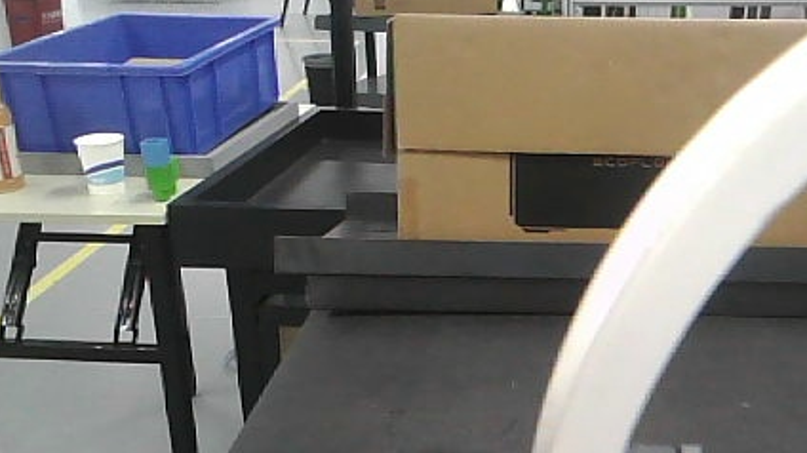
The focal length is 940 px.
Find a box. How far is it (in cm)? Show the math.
Pixel: (535, 124)
Opposite edges: (600, 241), (602, 20)
Span in the image = √((602 - 600)² + (241 - 20)²) = 221 px
Physical span ≈ 21.6 cm
Distance = focal length · physical span / span in the image = 940 · 21.6 / 221 = 91.9 cm
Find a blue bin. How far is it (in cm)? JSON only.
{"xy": [71, 84], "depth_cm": 147.4}
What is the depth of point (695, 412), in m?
0.785
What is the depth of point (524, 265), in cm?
92.9
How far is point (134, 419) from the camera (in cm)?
216.5
